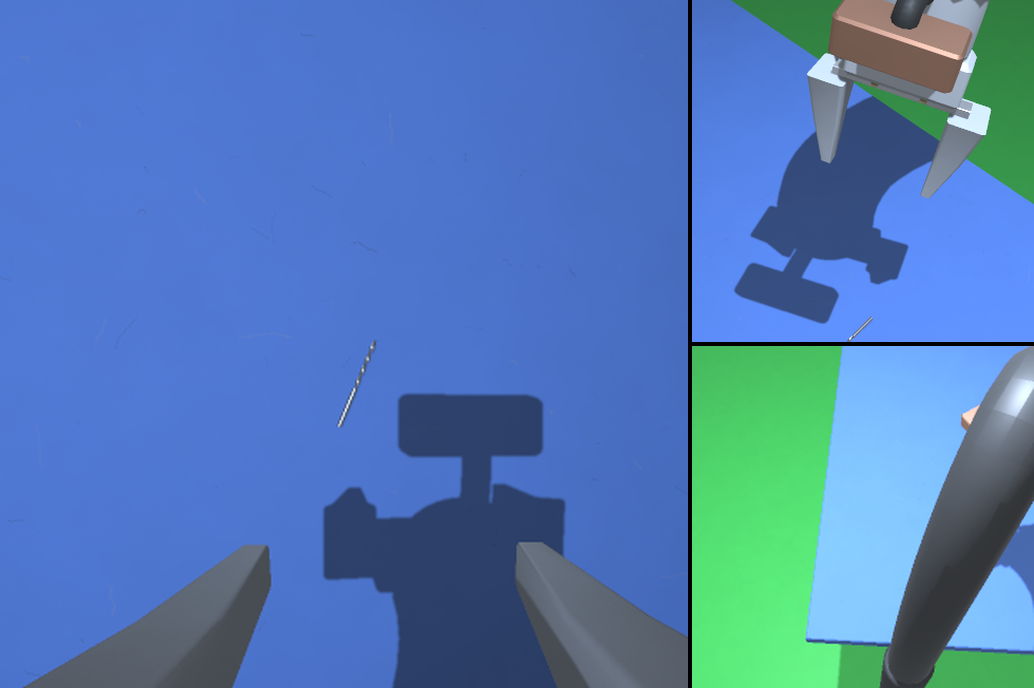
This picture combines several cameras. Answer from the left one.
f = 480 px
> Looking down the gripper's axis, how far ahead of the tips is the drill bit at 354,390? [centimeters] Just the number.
16.2
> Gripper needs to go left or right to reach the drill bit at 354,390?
left
